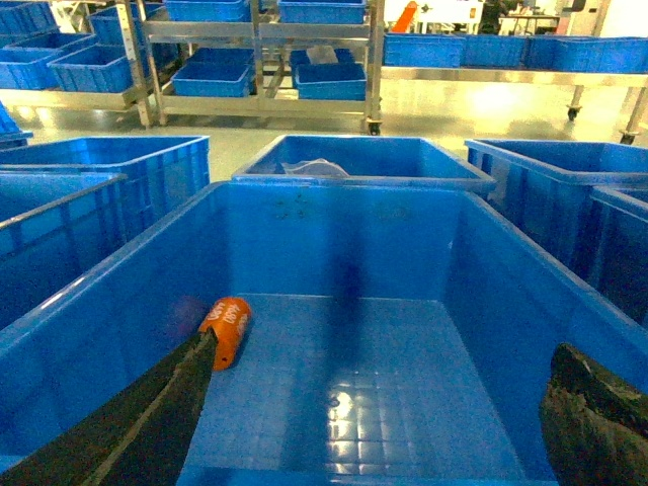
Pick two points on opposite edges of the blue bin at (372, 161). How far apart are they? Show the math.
True size ≈ 34.9 cm
Edge pixels: (257, 155), (474, 168)
Size in the image = √((474 - 257)² + (168 - 155)²) = 217 px
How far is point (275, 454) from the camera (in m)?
0.33
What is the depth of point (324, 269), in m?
0.54
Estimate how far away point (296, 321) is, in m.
0.50
